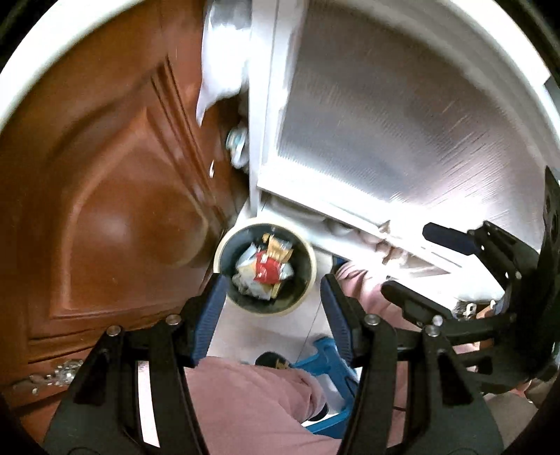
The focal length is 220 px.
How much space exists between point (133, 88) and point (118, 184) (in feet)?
0.247

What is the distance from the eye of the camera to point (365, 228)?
356 mm

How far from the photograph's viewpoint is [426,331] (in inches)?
2.47

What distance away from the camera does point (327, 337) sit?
61.4cm

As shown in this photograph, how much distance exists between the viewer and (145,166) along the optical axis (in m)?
0.162

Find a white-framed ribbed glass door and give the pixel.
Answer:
(385, 133)

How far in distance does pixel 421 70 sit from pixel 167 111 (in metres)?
0.201

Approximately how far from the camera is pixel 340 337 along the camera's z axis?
0.262 feet

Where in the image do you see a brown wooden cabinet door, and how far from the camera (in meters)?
[116,210], 0.145 meters

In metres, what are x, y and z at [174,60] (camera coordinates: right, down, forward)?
(-0.076, -0.118, 0.115)

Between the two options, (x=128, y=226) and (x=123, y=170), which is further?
(x=128, y=226)

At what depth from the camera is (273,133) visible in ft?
0.871

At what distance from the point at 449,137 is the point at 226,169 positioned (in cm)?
34.5

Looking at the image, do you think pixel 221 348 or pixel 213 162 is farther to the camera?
pixel 221 348

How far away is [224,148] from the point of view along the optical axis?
32.5cm

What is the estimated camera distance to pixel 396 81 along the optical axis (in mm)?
121

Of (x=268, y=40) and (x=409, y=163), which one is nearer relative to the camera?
(x=268, y=40)

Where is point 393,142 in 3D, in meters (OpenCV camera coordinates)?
(0.120, -0.079, 0.190)

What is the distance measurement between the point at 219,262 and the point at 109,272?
1.075 feet
